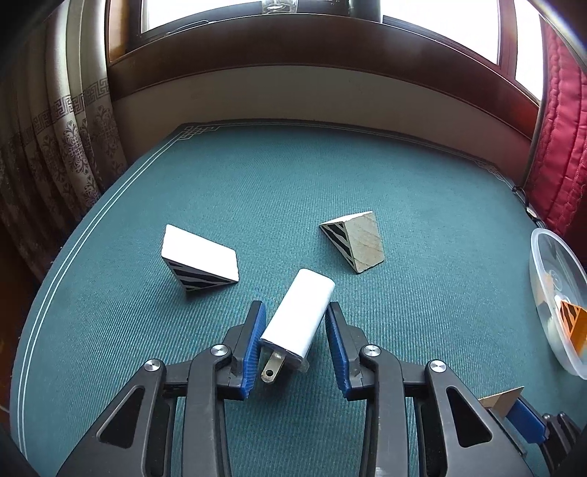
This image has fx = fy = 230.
checking depth order, the teal cloth seen at (294, 176) or the white plug charger seen at (299, 315) nearer the camera?
The white plug charger.
Is the spot at pixel (279, 314) at a shallower depth than the spot at pixel (455, 279)? Answer yes or no.
Yes.
The white plug charger seen at (299, 315) and the teal cloth seen at (294, 176): distance?
0.193 m.
For the spot at pixel (465, 206) and the spot at pixel (234, 255), which is farther from the camera?
The spot at pixel (465, 206).
For my depth test, please say which of the spot at pixel (304, 226) and the spot at pixel (260, 191) is the farther object.
The spot at pixel (260, 191).
Find the distance between the spot at pixel (384, 367) and the camera.
0.067 m.
The spot at pixel (260, 191) from the spot at pixel (234, 255), distance?
0.091 m.
